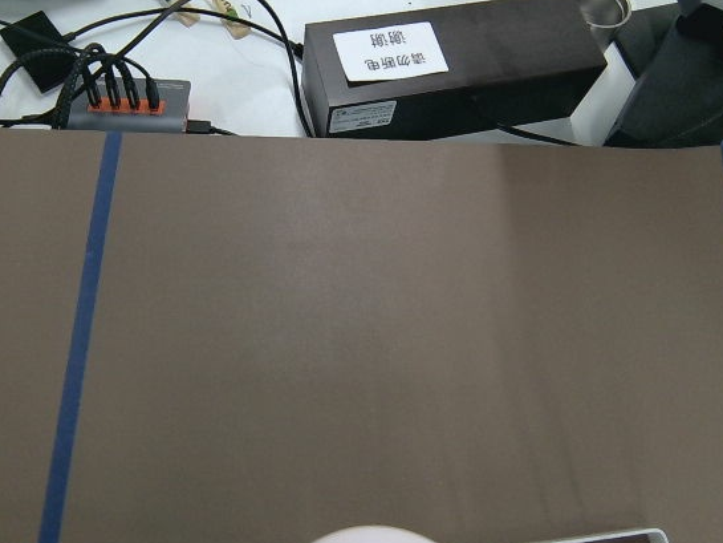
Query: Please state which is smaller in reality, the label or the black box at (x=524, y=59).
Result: the label
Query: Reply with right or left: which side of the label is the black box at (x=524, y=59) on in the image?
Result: right
